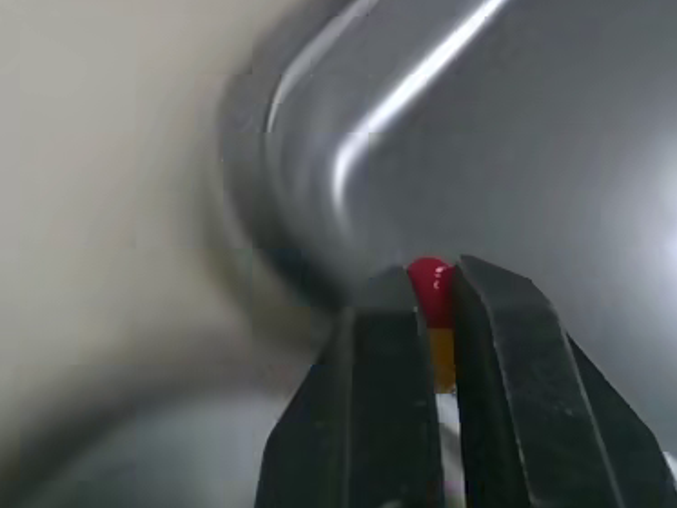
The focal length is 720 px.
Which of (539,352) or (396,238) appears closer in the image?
(539,352)

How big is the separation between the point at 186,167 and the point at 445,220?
2.44 inches

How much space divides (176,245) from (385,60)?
0.223 ft

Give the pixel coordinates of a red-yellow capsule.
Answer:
(427,283)

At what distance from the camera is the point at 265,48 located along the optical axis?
0.530ft

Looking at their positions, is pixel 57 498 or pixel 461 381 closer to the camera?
pixel 461 381

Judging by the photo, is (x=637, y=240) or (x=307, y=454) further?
(x=637, y=240)

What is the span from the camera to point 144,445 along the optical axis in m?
0.129

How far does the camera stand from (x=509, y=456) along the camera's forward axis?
63 mm

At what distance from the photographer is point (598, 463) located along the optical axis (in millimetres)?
61

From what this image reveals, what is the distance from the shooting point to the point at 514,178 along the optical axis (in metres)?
0.176

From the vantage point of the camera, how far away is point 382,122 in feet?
0.582

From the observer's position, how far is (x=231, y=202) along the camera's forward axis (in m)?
0.151

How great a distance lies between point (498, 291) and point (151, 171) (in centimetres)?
10.4

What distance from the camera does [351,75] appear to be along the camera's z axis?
0.545 feet

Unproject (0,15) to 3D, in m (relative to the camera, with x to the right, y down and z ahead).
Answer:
(-0.087, -0.062, 0.185)

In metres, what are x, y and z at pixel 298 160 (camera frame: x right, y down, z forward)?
(-0.008, -0.020, 0.154)
